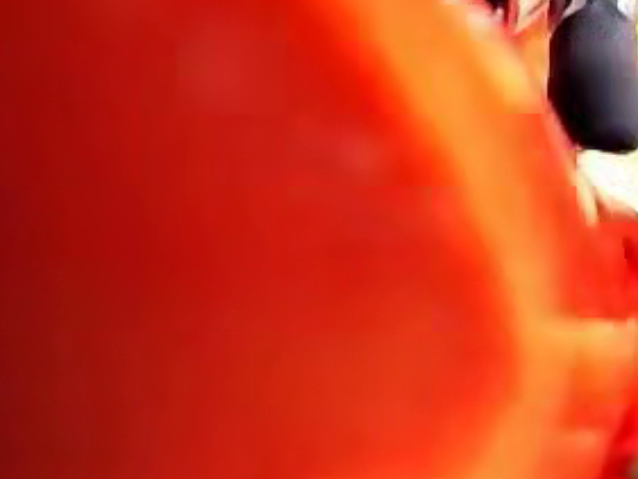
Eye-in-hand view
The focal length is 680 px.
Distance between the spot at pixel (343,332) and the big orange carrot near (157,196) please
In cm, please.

Around 2.5 centimeters, point to point.

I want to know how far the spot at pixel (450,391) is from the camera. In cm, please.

I'd say 8.1 centimeters.

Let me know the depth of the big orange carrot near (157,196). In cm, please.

Maybe 7.6 centimeters.

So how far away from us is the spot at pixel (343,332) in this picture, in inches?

Maybe 3.1 inches.

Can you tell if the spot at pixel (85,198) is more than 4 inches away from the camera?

no

